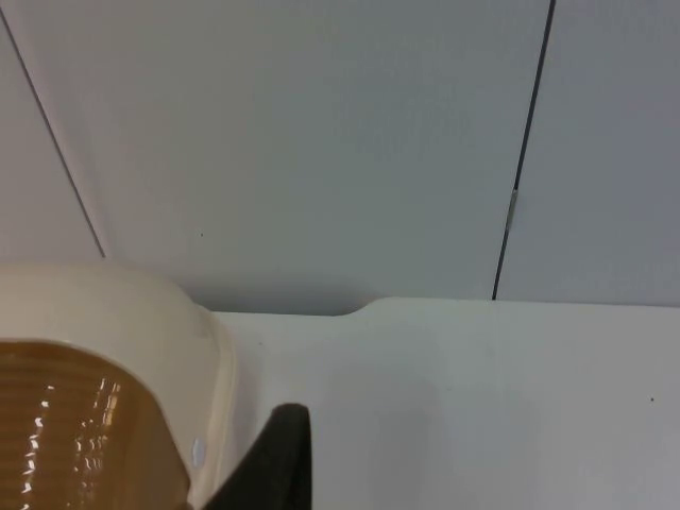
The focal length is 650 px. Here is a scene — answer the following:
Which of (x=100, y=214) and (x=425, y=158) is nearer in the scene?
(x=425, y=158)

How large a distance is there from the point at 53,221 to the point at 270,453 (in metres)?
0.610

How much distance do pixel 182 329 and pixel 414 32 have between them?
25.7 centimetres

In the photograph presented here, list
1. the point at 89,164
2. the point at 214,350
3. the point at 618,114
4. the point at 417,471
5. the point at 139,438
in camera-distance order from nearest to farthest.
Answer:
the point at 139,438, the point at 214,350, the point at 618,114, the point at 417,471, the point at 89,164

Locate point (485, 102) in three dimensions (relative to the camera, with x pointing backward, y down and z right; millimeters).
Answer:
(-488, -128, 110)

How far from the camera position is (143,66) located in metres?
0.496

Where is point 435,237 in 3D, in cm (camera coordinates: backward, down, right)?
(-60.1, -3.3, 9.0)

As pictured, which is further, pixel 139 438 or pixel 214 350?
pixel 214 350

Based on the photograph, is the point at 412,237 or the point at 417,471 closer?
the point at 417,471

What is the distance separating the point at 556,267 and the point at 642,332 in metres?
0.105

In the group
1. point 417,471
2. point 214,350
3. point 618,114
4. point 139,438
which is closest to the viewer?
point 139,438

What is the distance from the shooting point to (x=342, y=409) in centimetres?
57.5

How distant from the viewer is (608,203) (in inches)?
21.66

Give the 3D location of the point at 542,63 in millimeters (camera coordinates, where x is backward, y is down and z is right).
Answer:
(-459, -148, 143)

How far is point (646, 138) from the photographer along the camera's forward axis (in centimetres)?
49.9

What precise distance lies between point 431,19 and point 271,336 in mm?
332

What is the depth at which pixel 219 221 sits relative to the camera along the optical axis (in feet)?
2.012

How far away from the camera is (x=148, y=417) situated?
342mm

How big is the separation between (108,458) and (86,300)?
0.083 metres

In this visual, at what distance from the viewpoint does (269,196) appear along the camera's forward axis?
1.911ft

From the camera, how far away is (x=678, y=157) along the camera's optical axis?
1.668ft

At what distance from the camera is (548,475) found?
523 mm

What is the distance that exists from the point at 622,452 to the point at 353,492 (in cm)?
22.2
